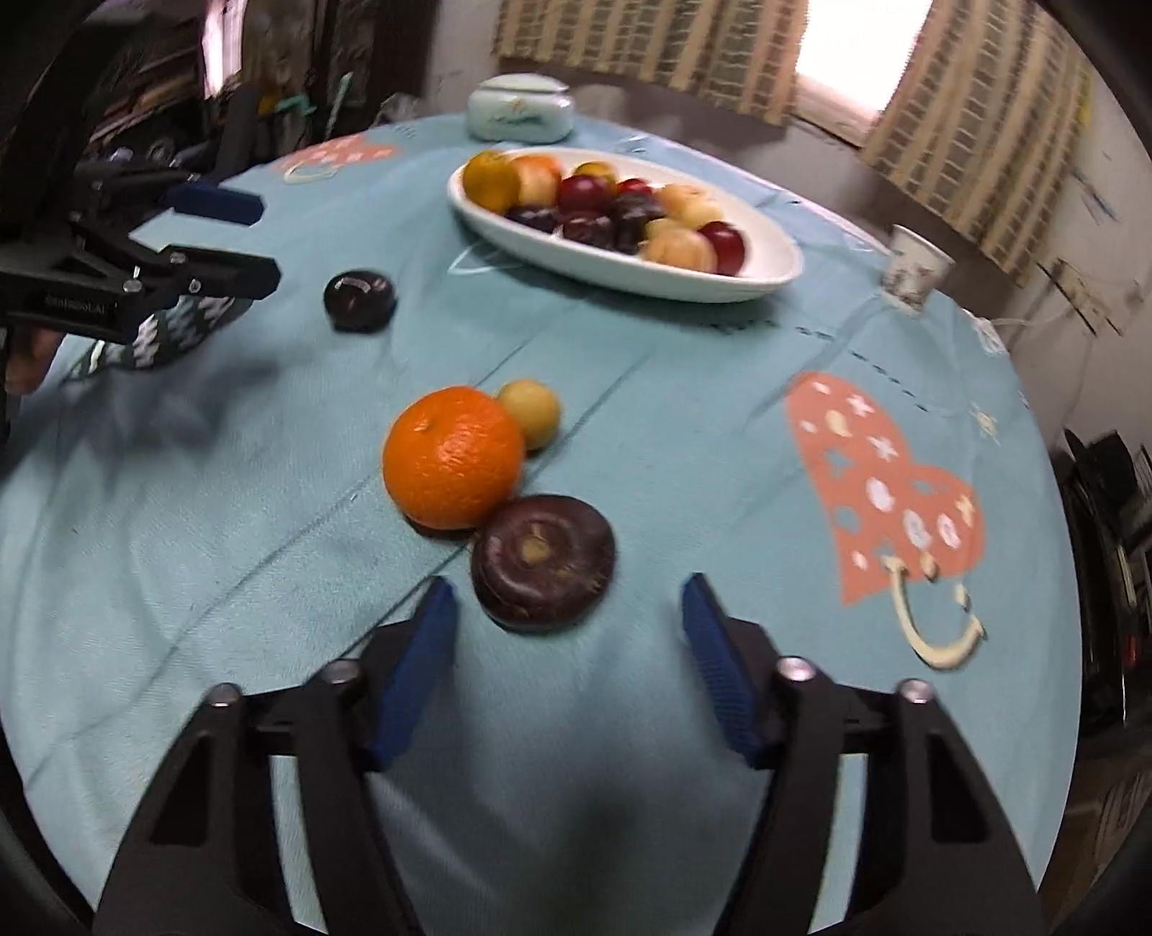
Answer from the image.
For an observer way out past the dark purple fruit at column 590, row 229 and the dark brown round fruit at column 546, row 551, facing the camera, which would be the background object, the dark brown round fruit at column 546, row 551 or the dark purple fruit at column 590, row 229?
the dark brown round fruit
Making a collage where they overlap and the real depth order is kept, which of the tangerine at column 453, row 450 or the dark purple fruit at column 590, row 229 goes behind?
the dark purple fruit
